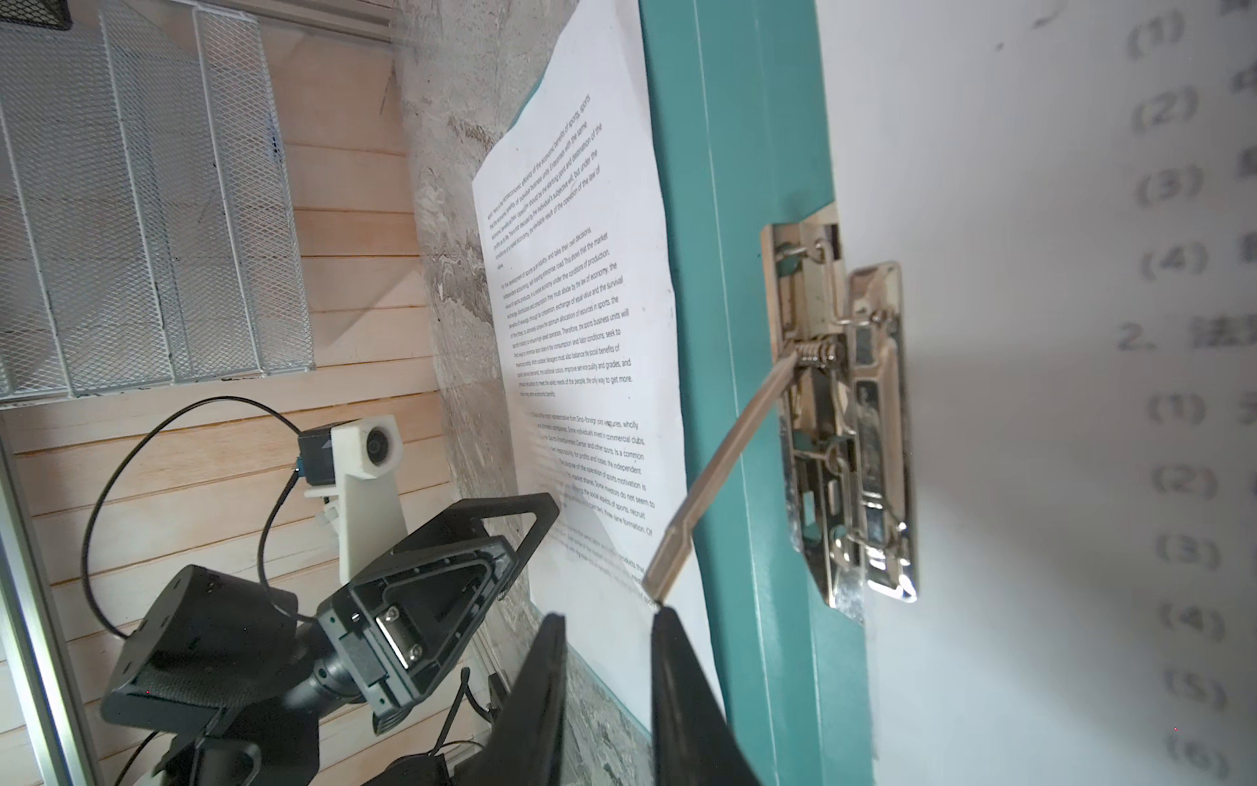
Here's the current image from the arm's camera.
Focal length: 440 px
The silver metal clip seen at (x=835, y=315): how long? A rough figure will do.
86 millimeters end to end.
Set the gripper width for the silver metal clip seen at (x=835, y=315): how wide is it? A rough figure will do.
29 millimeters wide.
For this image, determine the depth of the silver metal clip seen at (x=835, y=315). A rough figure will do.
Around 104 millimeters.
